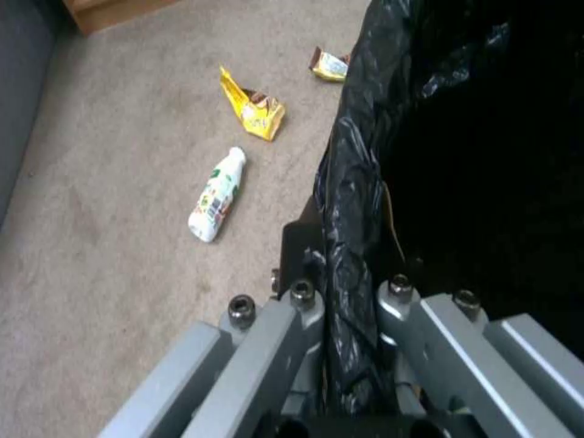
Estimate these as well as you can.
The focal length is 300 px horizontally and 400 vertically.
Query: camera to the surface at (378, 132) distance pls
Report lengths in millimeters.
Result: 120
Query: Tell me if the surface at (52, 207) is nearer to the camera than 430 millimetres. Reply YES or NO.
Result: NO
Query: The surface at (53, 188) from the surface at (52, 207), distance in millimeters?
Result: 46
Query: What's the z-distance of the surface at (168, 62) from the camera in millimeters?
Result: 792
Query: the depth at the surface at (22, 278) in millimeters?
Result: 565
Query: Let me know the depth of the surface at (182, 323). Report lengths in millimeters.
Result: 469
